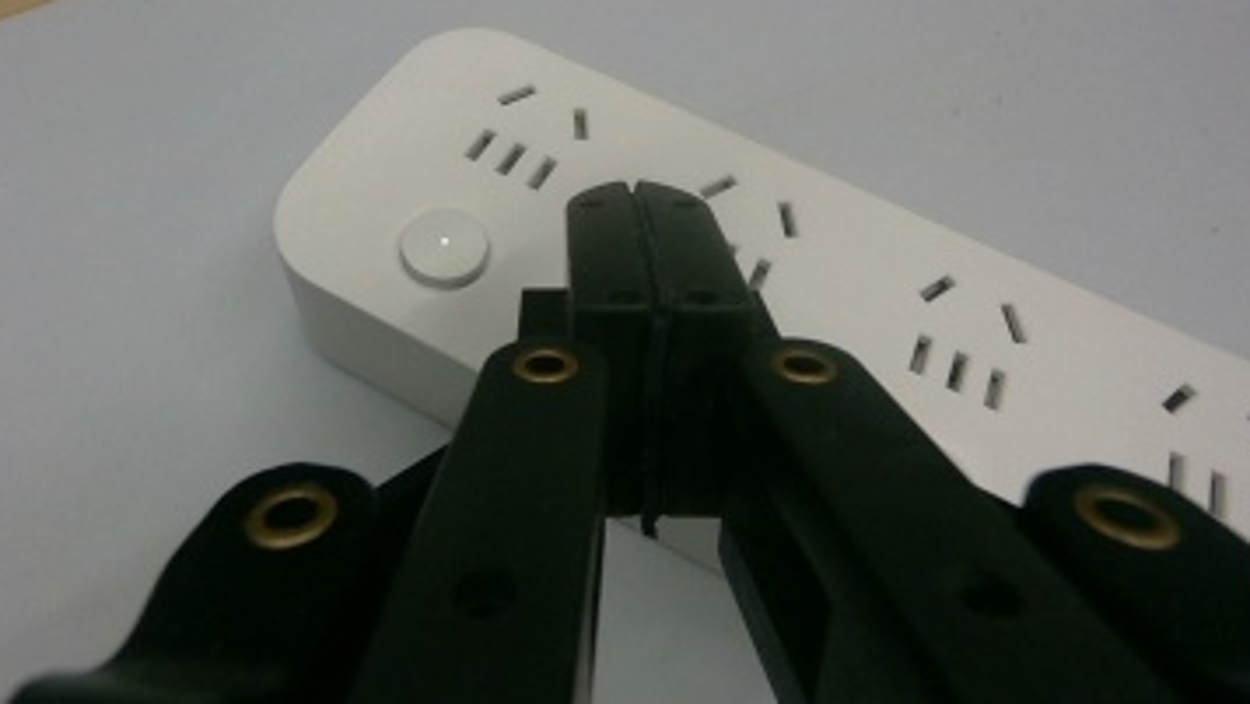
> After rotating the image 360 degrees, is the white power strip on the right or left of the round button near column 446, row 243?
Right.
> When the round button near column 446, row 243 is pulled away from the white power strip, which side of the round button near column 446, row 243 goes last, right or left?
Right.
